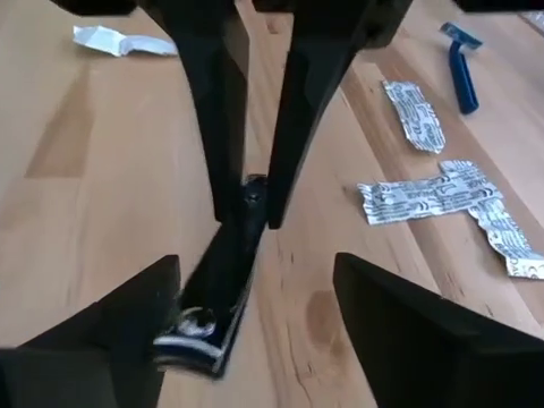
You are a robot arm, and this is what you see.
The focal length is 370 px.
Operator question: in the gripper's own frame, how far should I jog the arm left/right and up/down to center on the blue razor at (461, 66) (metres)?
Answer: right by 0.191 / up by 0.056
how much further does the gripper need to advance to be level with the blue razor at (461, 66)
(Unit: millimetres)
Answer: 241
